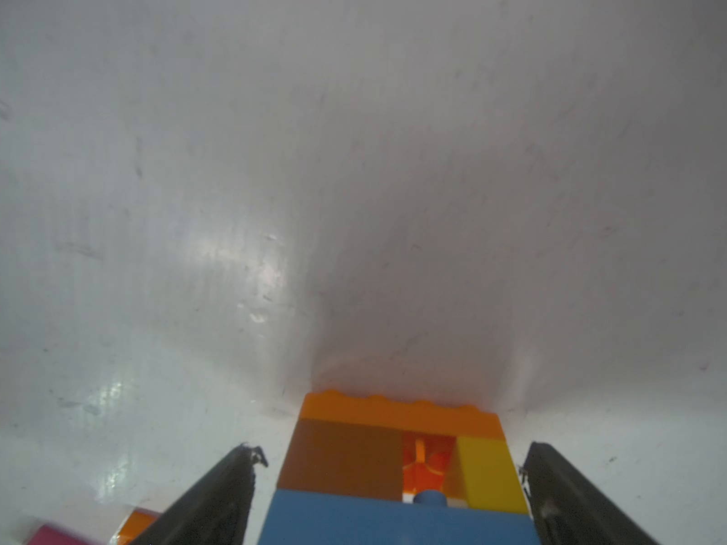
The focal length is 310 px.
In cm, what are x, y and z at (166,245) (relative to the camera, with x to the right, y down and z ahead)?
(-5.4, -0.7, 8.5)

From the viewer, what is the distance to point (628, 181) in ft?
0.234

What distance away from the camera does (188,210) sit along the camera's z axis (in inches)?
3.18

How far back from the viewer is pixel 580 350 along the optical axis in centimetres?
9.2

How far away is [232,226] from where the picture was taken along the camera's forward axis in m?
0.082

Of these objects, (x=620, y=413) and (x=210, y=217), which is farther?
(x=620, y=413)

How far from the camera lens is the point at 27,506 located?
0.147 m

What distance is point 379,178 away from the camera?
0.075 metres

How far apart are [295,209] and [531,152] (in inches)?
2.27

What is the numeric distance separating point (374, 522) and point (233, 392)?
6.4 centimetres

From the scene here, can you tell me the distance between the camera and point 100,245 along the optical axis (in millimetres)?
86

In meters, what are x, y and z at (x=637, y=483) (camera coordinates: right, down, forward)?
(0.111, 0.080, 0.117)

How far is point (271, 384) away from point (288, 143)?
7.5 cm

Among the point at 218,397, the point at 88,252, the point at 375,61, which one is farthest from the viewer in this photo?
the point at 218,397

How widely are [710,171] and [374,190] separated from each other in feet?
0.255

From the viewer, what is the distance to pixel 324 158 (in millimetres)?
74

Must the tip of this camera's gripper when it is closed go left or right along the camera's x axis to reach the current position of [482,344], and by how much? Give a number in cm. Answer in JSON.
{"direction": "right", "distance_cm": 3.0}

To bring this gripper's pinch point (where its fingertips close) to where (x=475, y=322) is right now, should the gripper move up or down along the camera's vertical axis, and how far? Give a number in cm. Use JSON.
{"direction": "up", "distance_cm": 4.0}

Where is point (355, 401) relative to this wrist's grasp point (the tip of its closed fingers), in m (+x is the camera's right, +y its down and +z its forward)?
(-0.010, -0.014, 0.009)

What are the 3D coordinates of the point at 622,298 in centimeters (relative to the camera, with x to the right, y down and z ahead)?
(7.3, 0.7, 8.4)

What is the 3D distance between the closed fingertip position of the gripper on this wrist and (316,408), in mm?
27

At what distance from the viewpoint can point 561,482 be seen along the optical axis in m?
0.071

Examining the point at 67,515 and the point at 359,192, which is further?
the point at 67,515

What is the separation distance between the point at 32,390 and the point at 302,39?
14.7cm

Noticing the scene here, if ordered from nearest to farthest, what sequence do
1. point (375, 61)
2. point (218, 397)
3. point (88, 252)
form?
point (375, 61), point (88, 252), point (218, 397)

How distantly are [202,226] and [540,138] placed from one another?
3.36 inches

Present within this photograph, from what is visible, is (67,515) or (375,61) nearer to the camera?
(375,61)
